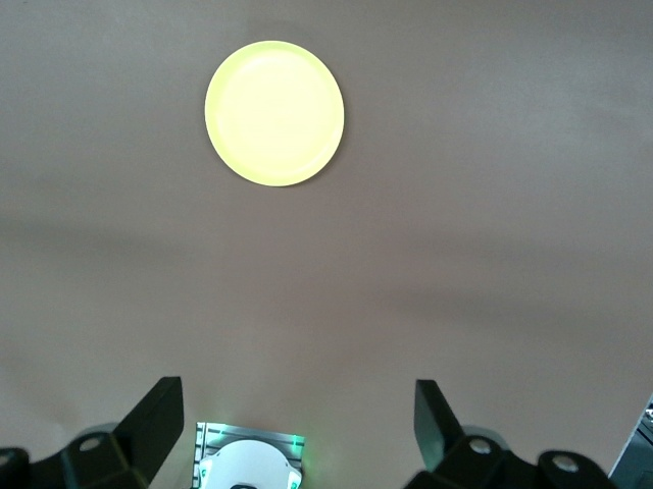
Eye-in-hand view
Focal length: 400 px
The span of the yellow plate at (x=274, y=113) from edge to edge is 7in.
